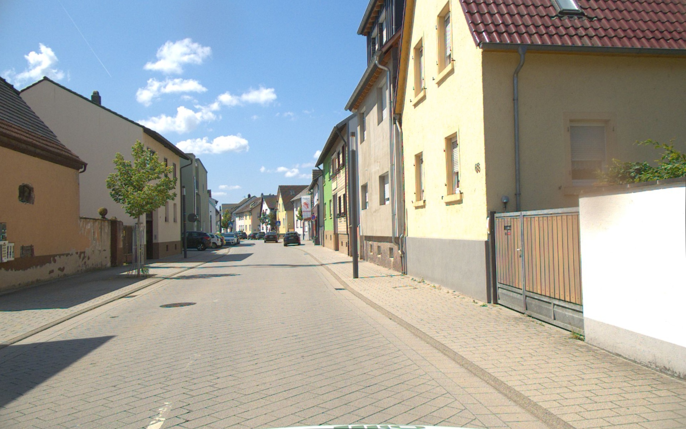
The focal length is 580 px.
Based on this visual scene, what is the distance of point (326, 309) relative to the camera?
1146cm

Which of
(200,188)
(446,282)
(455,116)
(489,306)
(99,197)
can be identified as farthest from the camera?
(200,188)

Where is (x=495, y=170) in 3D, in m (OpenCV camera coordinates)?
(2.91, -0.76, 11.42)

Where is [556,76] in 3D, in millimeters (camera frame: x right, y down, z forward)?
(4232, -2599, 11716)

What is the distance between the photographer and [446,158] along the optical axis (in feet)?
45.8

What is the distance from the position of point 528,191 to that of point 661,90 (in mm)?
3690

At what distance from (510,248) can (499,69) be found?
11.4 ft

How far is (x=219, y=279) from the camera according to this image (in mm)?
19775

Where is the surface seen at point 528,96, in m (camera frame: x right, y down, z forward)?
(3.61, -2.19, 11.58)

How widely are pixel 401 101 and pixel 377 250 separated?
24.2 feet

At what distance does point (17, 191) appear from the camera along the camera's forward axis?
17.4 meters

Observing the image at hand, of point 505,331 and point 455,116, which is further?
point 455,116

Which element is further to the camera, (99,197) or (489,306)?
(99,197)

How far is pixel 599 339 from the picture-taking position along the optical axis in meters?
7.08

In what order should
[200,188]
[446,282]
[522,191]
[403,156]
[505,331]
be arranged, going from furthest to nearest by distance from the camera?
1. [200,188]
2. [403,156]
3. [446,282]
4. [522,191]
5. [505,331]

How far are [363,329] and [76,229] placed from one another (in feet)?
57.1

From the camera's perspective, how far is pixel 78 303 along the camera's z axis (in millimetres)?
13776

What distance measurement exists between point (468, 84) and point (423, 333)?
5.94 metres

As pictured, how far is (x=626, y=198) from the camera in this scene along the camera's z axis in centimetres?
642

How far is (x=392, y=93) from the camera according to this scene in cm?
1936

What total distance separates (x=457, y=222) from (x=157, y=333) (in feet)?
23.6

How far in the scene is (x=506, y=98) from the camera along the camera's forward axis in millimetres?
11448

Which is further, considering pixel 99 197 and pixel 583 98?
pixel 99 197
